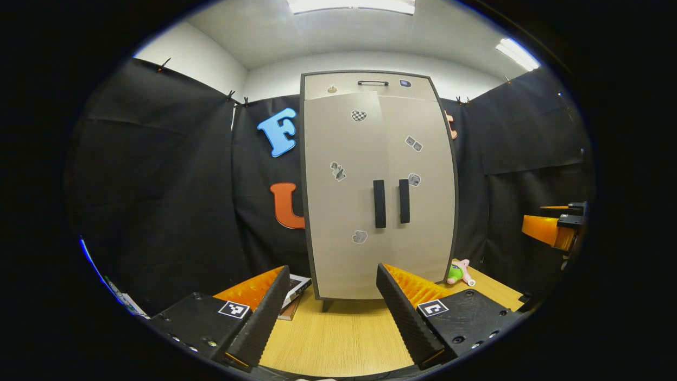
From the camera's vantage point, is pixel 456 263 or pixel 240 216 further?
pixel 240 216

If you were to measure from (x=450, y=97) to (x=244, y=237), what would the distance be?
6.833 ft

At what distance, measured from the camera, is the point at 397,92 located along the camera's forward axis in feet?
1.709

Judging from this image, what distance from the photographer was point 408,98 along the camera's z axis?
43.8 cm

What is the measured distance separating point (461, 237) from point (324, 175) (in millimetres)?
1162

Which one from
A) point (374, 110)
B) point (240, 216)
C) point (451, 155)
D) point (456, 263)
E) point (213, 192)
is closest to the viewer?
point (374, 110)

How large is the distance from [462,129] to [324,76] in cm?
114.5

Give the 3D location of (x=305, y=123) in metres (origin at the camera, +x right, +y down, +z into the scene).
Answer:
(-0.101, -0.238, 0.497)

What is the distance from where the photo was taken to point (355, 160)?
43.7 cm

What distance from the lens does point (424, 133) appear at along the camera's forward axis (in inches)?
17.41

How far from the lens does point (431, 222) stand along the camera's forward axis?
468 mm

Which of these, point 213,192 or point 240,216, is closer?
point 213,192

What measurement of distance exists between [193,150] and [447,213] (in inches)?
44.85

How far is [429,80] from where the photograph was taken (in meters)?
0.517

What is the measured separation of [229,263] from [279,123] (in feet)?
3.398

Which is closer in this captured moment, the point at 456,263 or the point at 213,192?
the point at 456,263

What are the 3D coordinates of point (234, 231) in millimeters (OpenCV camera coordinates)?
(-616, 276, 873)

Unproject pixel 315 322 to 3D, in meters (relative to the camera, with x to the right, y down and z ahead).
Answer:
(-0.083, 0.554, 0.461)

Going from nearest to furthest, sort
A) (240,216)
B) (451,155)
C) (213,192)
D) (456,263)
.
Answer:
1. (451,155)
2. (456,263)
3. (213,192)
4. (240,216)

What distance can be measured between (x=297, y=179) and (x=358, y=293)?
0.776 metres

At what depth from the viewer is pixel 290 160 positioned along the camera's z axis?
3.329 ft

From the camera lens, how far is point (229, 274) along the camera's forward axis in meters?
0.747

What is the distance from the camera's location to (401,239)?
0.461 metres
